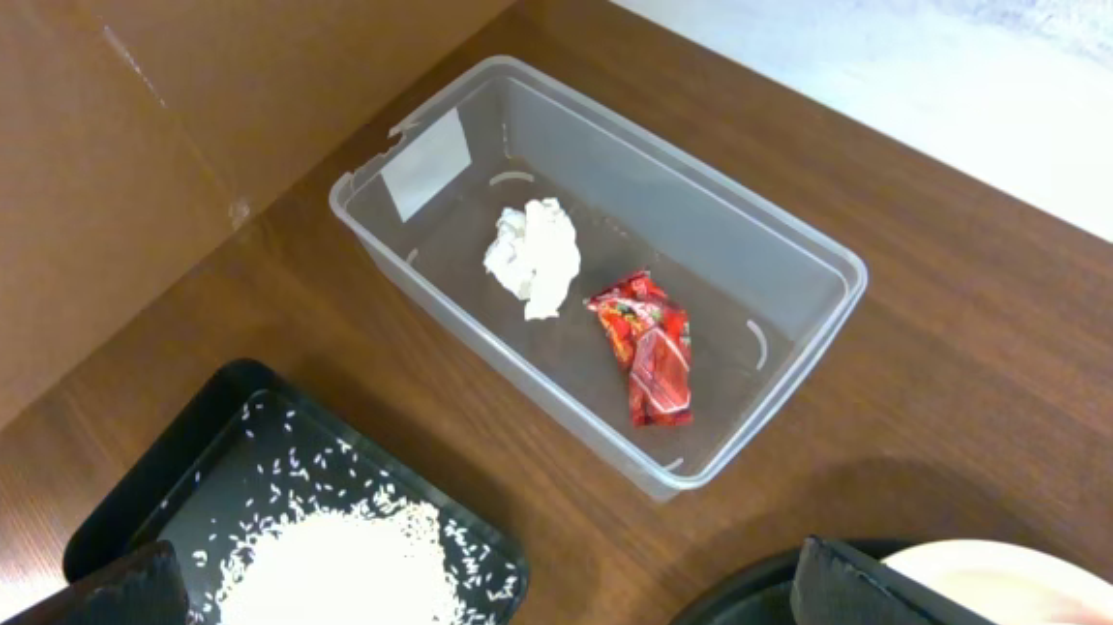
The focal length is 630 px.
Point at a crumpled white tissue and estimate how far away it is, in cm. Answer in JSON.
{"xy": [533, 252], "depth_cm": 47.1}
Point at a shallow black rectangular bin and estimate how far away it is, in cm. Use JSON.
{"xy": [146, 513], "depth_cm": 44.8}
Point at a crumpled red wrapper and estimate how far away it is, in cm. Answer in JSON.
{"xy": [643, 347], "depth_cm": 44.0}
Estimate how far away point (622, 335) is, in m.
0.459
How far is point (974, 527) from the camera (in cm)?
39.8
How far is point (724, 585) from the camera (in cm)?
38.9
